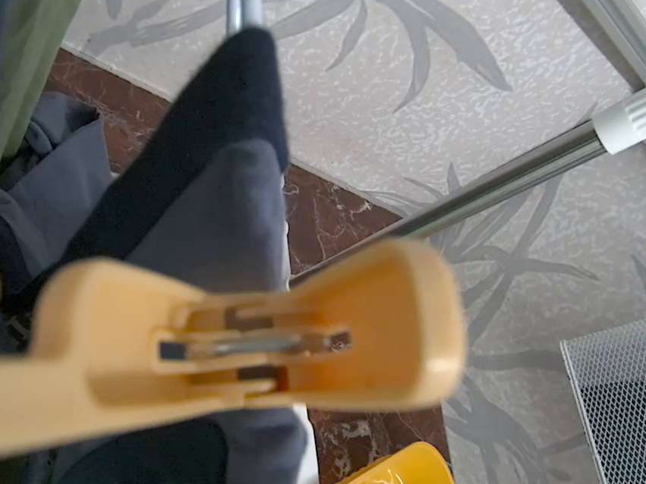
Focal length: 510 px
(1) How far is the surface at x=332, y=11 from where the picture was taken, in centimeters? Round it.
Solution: 56cm.
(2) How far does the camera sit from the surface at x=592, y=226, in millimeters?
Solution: 758mm.
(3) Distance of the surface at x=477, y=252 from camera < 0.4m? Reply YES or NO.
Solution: NO.
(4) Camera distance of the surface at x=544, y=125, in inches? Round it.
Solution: 30in.
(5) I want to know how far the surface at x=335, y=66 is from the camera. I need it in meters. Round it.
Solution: 0.62m.
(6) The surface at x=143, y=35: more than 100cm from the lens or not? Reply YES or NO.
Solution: NO.
